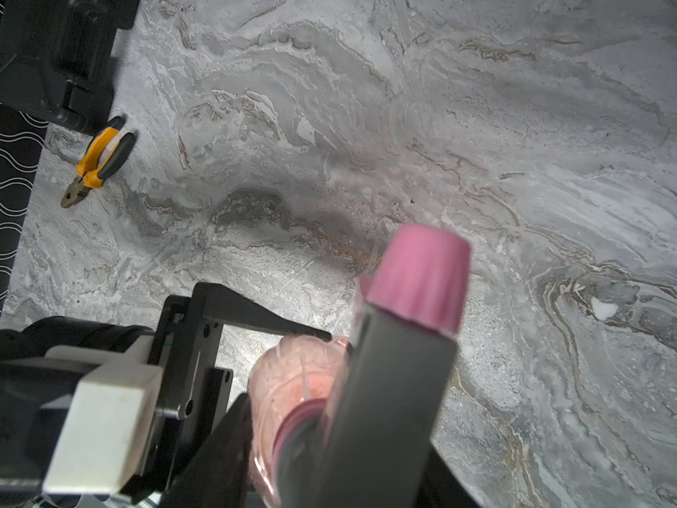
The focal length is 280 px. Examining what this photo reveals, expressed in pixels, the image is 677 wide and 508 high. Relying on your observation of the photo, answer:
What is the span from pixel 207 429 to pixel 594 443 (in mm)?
354

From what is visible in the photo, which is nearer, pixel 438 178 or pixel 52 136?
pixel 438 178

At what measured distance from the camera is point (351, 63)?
0.347m

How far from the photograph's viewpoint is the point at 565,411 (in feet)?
0.980

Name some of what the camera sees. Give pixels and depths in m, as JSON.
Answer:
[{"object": "spray nozzle", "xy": [389, 386], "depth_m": 0.050}]

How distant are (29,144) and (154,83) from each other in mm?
310

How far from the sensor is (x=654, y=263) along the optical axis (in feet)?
0.940

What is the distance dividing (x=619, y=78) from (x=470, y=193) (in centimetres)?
16.4

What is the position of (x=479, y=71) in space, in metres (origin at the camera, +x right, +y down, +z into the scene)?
(0.153, -0.186, 0.319)

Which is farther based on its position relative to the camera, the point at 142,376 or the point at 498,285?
the point at 498,285

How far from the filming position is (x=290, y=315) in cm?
35.8

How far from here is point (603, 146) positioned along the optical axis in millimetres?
296

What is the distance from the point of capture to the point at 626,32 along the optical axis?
0.962 feet

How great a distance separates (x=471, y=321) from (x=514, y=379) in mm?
66

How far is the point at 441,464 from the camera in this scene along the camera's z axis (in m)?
0.067

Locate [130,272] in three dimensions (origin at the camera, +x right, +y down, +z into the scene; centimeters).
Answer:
(-31.6, 2.6, 41.0)

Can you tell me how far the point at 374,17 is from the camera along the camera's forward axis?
34.2 centimetres

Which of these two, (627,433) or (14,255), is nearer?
(627,433)
